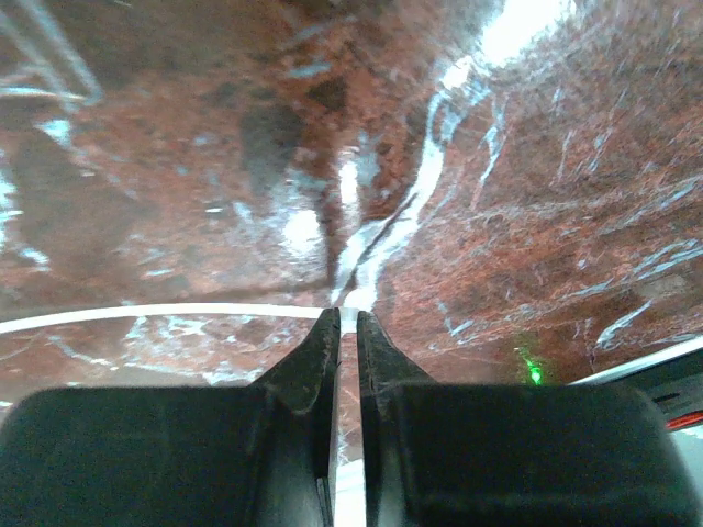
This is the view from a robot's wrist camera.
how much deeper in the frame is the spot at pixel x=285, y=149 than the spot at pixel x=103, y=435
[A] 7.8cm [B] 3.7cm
A
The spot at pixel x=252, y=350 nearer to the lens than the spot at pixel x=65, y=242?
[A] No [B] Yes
A
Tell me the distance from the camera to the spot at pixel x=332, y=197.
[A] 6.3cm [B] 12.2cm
B
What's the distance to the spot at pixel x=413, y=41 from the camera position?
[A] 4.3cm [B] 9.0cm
B
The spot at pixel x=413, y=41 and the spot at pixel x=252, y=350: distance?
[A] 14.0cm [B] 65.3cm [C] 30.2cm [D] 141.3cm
A
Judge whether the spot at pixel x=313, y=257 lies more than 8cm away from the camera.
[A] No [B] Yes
B
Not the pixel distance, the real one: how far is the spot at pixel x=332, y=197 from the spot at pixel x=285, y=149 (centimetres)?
1.9cm
